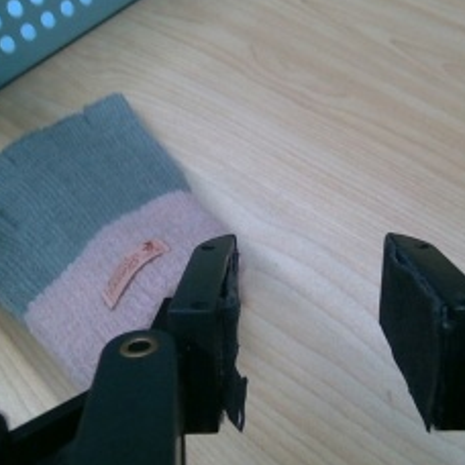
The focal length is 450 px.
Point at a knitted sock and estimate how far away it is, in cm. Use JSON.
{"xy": [76, 243], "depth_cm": 19.3}
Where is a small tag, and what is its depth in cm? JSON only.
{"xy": [153, 247], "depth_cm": 17.2}
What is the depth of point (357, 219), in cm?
22.4
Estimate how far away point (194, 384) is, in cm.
7.4
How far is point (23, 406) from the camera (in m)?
0.182
